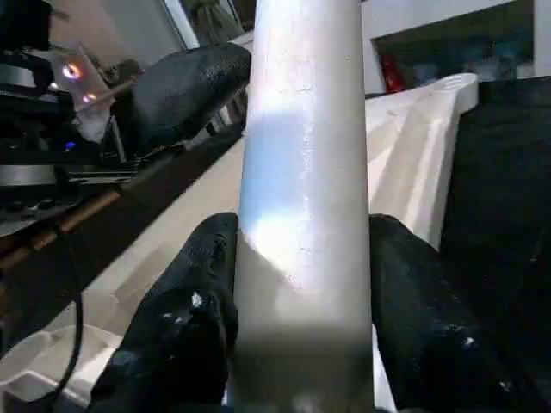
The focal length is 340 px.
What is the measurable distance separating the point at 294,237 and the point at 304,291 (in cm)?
1.4

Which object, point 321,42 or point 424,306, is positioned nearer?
point 424,306

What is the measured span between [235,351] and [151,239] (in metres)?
0.42

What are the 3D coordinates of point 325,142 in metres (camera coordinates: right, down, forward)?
(0.014, -0.018, 0.093)

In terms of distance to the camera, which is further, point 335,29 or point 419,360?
point 335,29

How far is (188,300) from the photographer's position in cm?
6.6

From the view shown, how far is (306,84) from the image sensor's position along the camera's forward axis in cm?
9.7

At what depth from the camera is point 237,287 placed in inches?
3.52

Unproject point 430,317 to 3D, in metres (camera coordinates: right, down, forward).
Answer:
(0.031, 0.022, 0.068)

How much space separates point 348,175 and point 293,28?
0.160 ft

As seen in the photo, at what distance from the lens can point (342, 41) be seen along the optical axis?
102mm

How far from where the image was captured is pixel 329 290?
8.2 cm

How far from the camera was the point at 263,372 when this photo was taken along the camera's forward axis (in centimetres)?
8.1

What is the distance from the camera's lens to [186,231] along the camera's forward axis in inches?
18.19

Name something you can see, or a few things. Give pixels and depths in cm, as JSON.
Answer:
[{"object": "leg", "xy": [301, 128], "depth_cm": 9.4}]

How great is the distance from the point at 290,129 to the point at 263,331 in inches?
2.12

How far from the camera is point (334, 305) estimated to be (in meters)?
0.08
